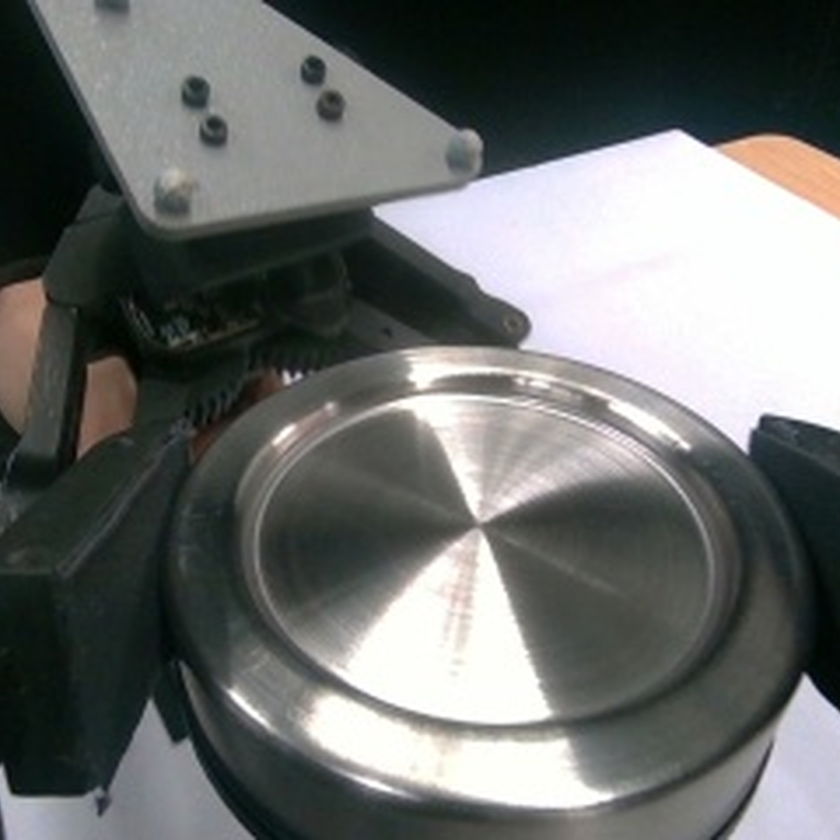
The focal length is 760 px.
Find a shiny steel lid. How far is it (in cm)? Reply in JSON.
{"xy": [488, 579], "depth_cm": 7.6}
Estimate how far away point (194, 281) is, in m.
0.133
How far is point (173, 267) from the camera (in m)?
0.134
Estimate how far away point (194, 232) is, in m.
0.114
